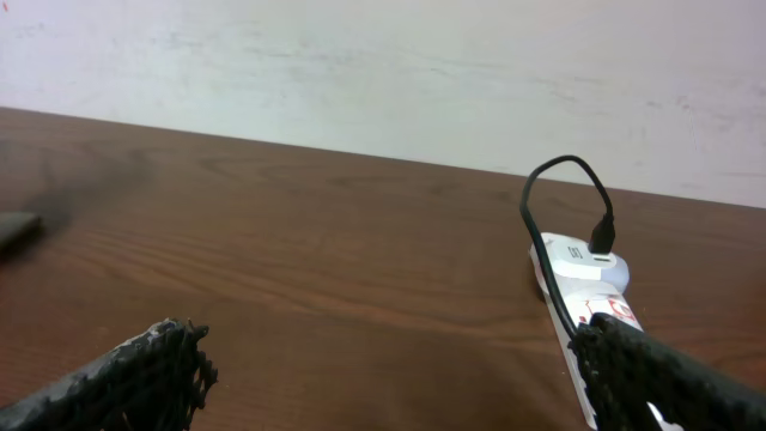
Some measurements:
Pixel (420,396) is 0.0 centimetres above the table.
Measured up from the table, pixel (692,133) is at 8.1 centimetres.
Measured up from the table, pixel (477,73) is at 13.4 centimetres.
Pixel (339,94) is 8.9 centimetres above the table.
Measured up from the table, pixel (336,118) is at 5.2 centimetres.
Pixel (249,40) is 15.5 centimetres above the table.
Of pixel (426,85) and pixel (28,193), pixel (28,193) is lower.
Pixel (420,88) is 10.7 centimetres above the table.
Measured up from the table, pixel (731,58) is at 17.8 centimetres.
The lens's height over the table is 24.2 centimetres.
